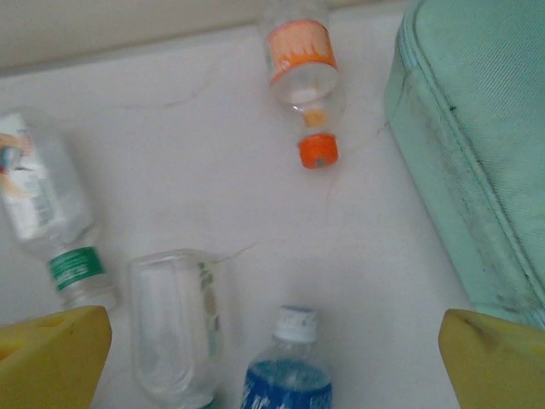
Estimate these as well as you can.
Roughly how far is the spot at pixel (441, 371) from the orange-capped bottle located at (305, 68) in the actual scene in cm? 25.3 cm
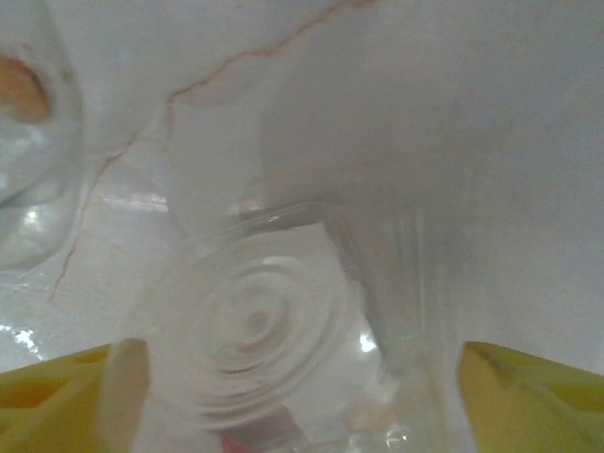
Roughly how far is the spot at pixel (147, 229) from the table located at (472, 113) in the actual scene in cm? 9.2 cm
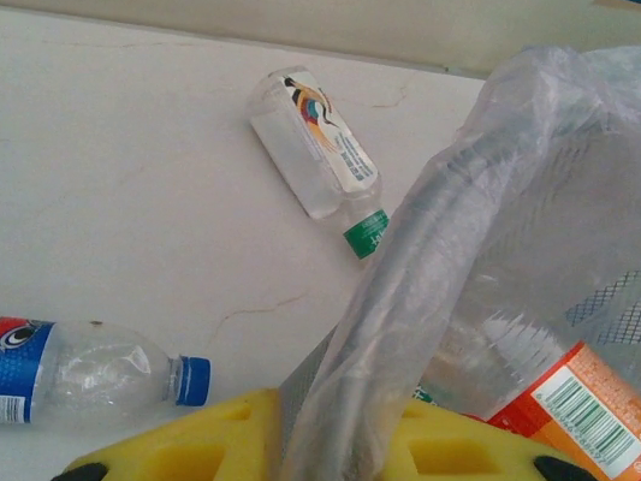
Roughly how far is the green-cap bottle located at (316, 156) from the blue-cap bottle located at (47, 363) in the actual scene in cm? 24.2 cm
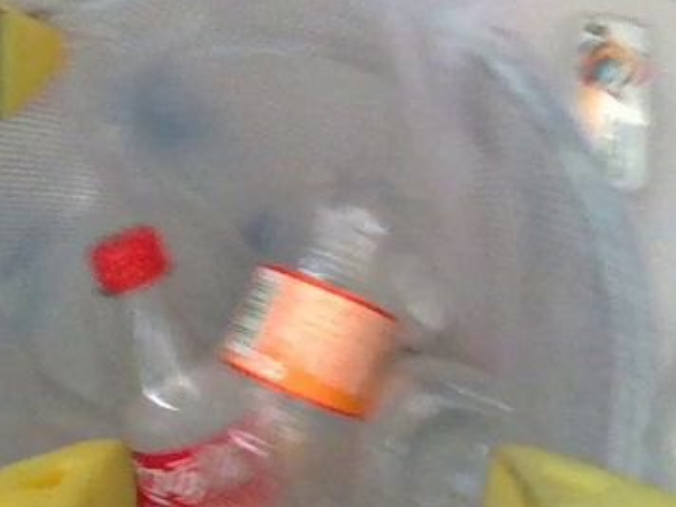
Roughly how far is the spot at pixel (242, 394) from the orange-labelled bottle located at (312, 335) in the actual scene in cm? 4.7 cm
